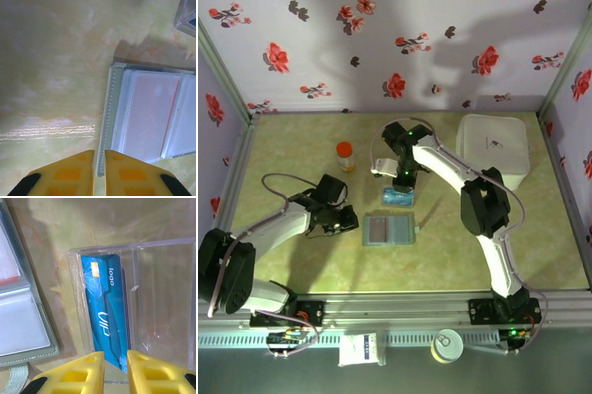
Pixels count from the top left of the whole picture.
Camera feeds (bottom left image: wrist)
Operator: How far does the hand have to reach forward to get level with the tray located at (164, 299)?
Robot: 0.072 m
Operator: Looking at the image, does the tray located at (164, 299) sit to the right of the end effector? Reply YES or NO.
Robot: YES
